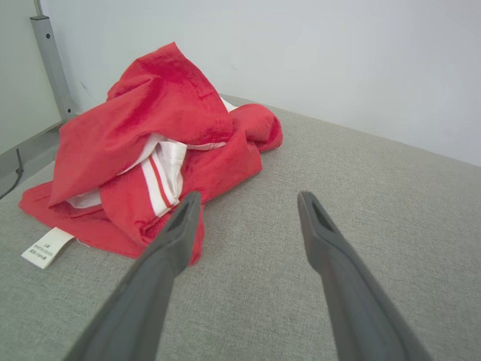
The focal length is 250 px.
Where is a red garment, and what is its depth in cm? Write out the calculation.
Position in the image: (163, 102)
Opposite edges: (68, 233), (219, 95)
Apparent span = √((219 − 68)² + (233 − 95)²) = 205 px
Physical span ≈ 18.4 cm
Depth = focal length × physical span ÷ apparent span = 250 × 18.4 ÷ 205 = 22.4 cm
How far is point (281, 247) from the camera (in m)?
0.23
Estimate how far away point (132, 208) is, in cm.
19.6
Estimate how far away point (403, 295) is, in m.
0.21
